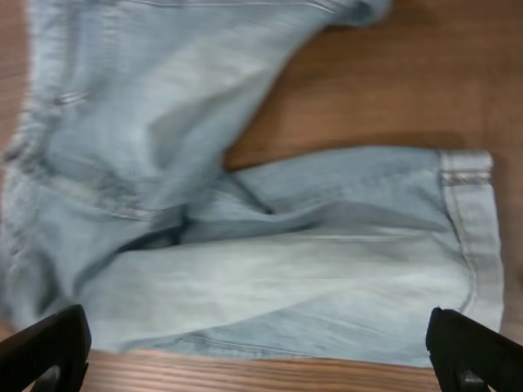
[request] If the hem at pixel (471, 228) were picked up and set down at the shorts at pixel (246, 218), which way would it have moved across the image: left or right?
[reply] left
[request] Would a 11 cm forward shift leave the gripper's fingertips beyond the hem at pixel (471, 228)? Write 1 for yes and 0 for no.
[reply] 0
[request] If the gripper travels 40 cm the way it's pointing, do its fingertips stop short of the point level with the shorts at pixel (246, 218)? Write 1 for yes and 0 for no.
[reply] 0
